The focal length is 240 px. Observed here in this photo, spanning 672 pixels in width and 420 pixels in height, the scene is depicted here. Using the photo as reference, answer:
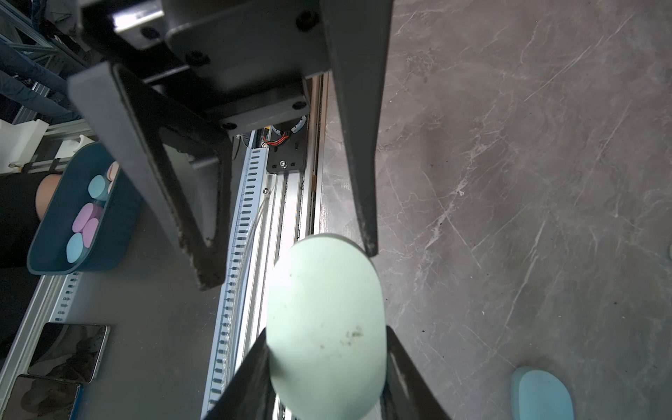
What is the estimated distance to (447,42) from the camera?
402 mm

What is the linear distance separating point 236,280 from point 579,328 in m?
0.410

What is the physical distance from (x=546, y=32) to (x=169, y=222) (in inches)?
21.07

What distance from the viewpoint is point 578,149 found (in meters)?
0.292

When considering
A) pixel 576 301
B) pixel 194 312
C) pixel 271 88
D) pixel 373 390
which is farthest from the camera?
pixel 194 312

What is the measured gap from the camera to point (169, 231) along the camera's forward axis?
0.087 meters

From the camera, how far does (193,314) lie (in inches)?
14.33

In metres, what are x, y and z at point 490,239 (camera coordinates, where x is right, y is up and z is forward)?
(0.197, -0.042, 0.286)

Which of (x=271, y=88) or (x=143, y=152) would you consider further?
(x=271, y=88)

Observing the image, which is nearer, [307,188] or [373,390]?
[373,390]

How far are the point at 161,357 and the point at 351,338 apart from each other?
42.3cm

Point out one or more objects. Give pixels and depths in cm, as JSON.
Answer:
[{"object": "closed mint-green charging case", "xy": [323, 291], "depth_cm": 7.5}]

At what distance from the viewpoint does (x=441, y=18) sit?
1.384 feet

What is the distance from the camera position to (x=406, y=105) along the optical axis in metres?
0.382

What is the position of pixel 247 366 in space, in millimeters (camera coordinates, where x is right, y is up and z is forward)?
(-24, -46, 71)

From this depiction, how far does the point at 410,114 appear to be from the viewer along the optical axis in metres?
0.375

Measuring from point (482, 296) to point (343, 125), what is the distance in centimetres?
28.9

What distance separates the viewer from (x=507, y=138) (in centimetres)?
32.1
